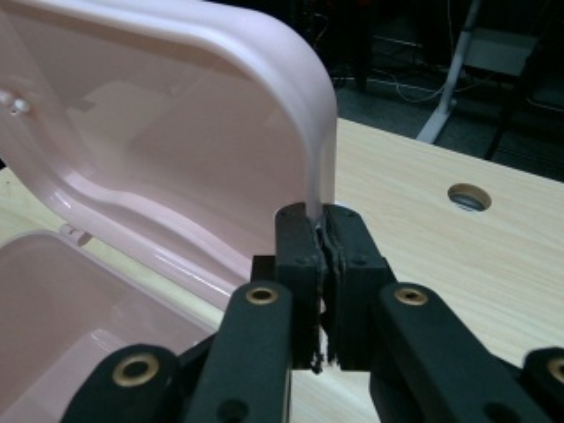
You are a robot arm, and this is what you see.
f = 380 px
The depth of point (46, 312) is 28.8 centimeters.
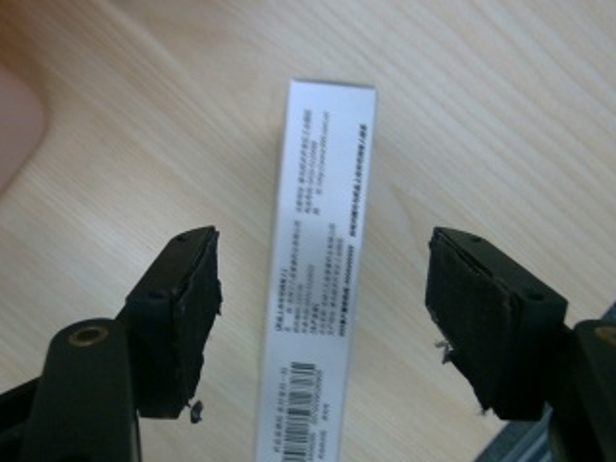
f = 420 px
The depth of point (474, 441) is 24.9 centimeters.
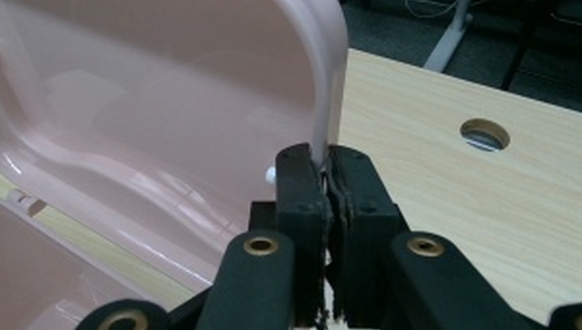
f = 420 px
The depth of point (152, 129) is 19.8 centimeters.
